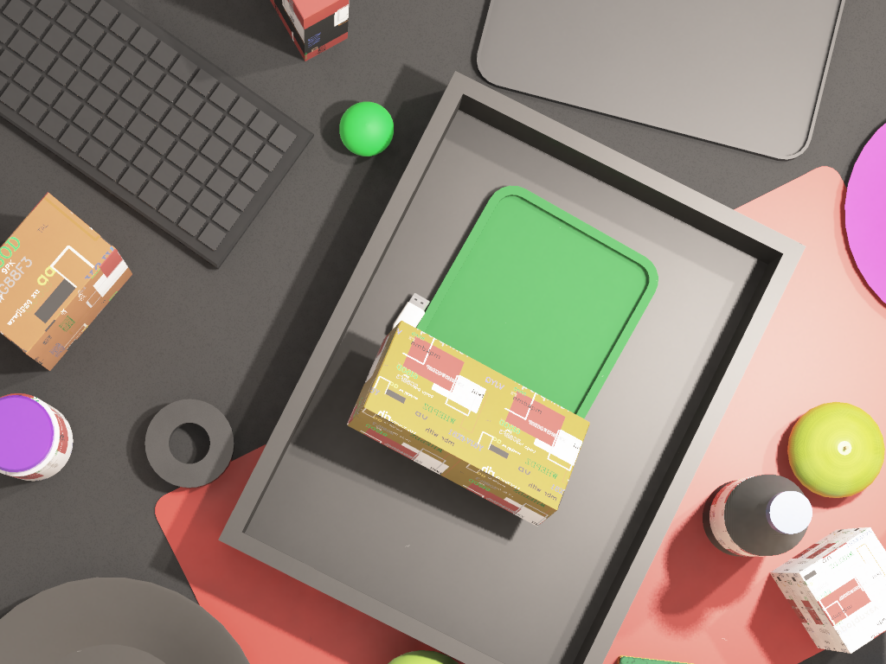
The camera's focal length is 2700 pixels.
Let me know the depth of the ball seen at x=366, y=129. Answer in feet.
Answer: 6.9
How far is the point at x=526, y=299 from me, looking through this camera in feet?
Answer: 6.9
Report the depth value at the point at x=511, y=58. Answer in feet.
Answer: 7.0
